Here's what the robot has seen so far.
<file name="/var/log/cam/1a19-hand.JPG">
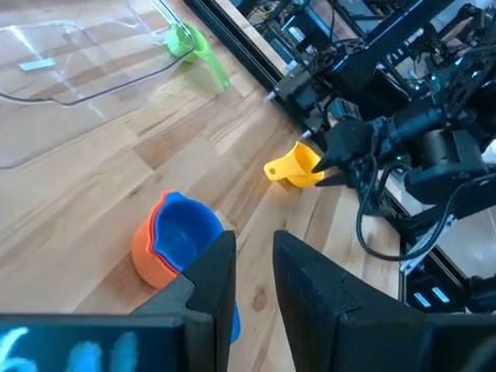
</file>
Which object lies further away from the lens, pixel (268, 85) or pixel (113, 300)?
Pixel (268, 85).
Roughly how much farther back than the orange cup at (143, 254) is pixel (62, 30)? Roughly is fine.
0.11 m.
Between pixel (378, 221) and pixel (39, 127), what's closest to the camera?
Pixel (39, 127).
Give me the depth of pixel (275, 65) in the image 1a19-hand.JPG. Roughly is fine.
0.74 m.
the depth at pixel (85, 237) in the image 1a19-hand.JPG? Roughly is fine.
0.30 m.
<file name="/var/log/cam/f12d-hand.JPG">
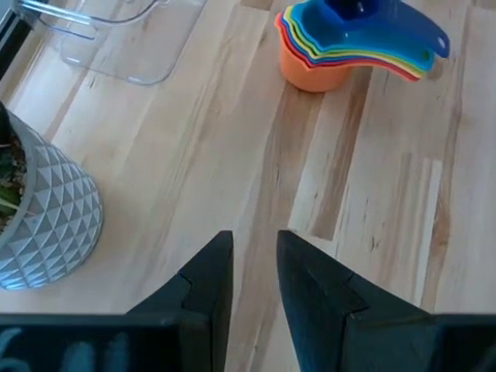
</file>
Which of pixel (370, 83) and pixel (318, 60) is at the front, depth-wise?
Pixel (318, 60).
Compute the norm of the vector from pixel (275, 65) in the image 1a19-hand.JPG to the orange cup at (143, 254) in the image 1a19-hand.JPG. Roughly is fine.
0.57 m.
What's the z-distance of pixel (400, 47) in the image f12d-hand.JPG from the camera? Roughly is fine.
0.31 m.
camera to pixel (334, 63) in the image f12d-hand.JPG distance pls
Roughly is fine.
0.32 m.
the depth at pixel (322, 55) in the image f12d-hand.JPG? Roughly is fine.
0.31 m.
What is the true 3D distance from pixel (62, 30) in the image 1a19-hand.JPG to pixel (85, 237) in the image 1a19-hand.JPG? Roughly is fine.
0.28 m.
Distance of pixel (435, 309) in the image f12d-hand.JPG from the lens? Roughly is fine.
0.31 m.
